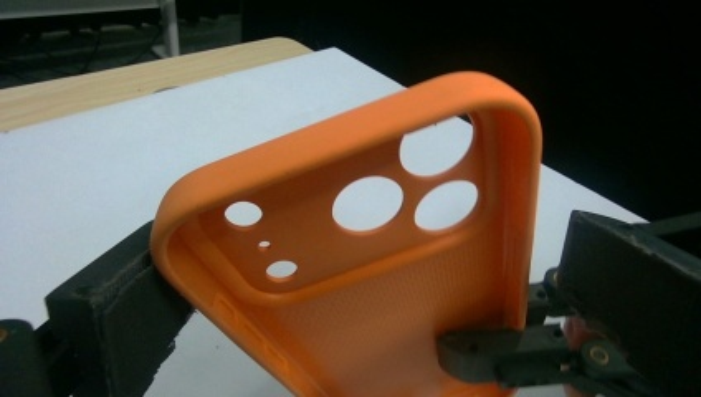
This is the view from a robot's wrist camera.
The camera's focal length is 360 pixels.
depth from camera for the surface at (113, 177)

Roughly 26.4 centimetres.

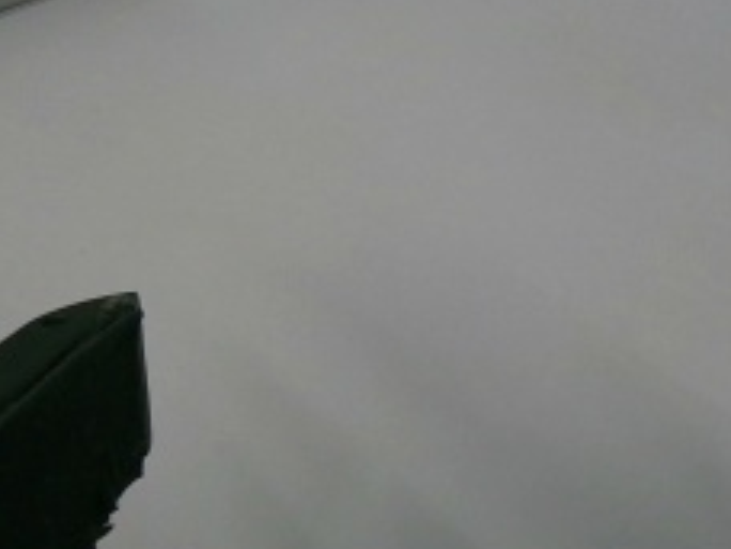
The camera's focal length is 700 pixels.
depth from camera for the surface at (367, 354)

Roughly 18.1 centimetres.

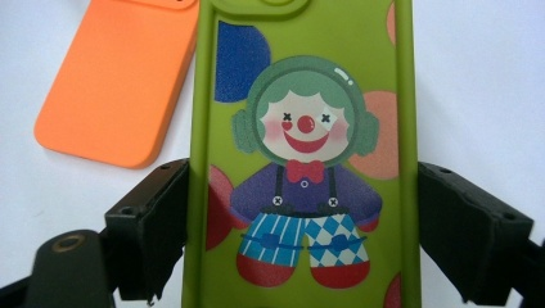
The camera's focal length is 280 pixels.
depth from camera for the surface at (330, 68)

Roughly 8.5 centimetres.

